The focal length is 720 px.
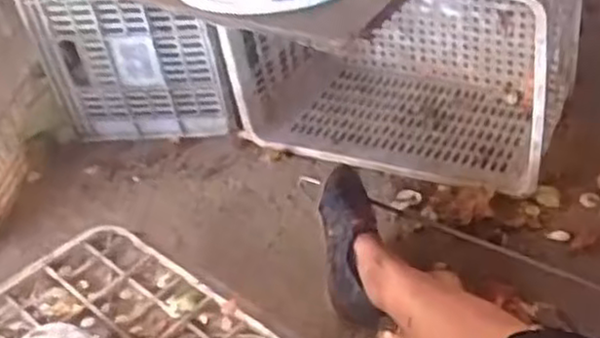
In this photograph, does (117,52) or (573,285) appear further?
(117,52)

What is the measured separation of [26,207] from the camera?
3.960 feet

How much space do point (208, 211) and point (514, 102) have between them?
547 mm

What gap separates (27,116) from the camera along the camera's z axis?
1.274 meters

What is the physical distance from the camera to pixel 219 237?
111.9 cm

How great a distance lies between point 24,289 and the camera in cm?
66.2

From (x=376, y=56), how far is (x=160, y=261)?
773mm

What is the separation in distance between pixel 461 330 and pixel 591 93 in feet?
2.985

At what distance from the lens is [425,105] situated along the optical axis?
1.227 meters

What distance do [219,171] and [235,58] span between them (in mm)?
187

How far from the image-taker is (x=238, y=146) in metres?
1.225

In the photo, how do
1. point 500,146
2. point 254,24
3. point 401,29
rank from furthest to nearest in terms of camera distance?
point 401,29 > point 500,146 > point 254,24

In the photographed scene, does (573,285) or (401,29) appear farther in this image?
(401,29)

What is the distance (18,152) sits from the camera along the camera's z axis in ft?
4.019

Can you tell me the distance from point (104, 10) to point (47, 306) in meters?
0.583

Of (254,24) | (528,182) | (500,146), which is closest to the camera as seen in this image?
(254,24)

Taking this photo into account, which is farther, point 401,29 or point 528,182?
point 401,29

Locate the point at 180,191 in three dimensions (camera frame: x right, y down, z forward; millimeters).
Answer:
(-181, 34, 1166)

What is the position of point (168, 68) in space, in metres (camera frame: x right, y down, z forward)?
(-0.199, -0.157, 1.165)

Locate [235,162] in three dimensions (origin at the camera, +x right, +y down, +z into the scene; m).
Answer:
(-0.102, -0.012, 1.207)

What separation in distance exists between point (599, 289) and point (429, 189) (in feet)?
0.981

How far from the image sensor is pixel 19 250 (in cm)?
111.2

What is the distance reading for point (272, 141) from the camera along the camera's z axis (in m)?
1.219
